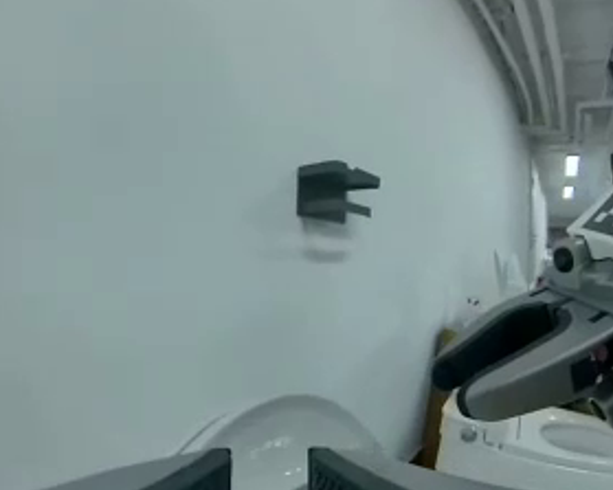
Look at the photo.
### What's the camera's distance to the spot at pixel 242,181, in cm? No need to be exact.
55 centimeters

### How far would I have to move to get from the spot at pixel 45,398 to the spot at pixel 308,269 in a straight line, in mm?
509 millimeters

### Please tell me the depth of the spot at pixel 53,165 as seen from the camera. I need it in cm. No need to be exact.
33 centimeters

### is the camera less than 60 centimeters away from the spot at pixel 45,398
yep

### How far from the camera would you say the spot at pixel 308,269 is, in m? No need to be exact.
0.67 meters

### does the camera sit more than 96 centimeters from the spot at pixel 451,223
yep

